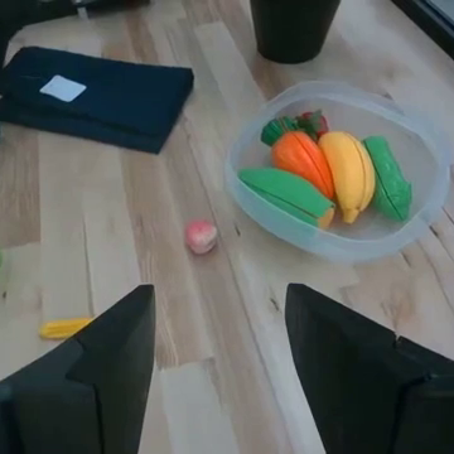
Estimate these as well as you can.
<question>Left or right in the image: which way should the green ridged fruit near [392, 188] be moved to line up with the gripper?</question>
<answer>left</answer>
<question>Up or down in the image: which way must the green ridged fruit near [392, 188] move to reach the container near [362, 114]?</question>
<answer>up</answer>
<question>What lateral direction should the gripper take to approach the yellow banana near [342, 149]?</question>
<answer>right</answer>
